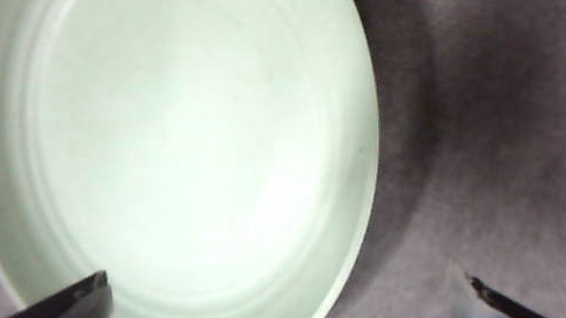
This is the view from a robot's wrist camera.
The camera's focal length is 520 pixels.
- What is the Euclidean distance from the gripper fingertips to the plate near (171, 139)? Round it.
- 4 in
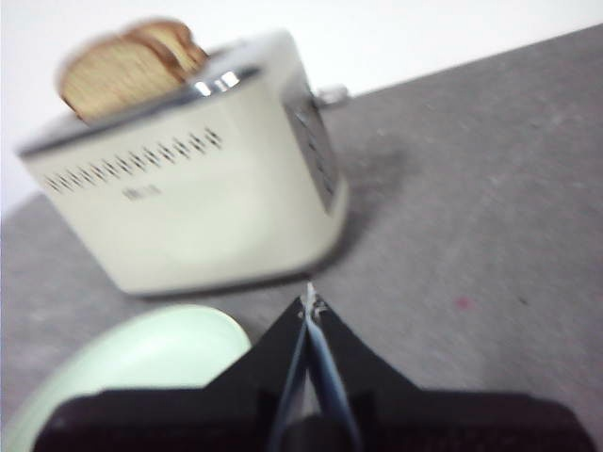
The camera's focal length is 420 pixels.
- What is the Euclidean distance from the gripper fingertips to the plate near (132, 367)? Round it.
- 11 in
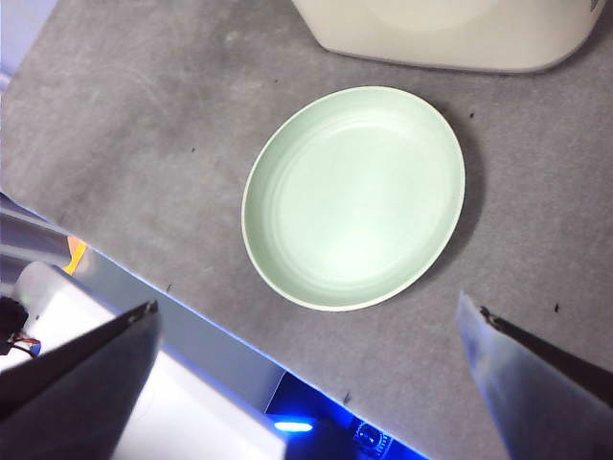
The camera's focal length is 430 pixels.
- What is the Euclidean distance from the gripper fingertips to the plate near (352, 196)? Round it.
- 10 in
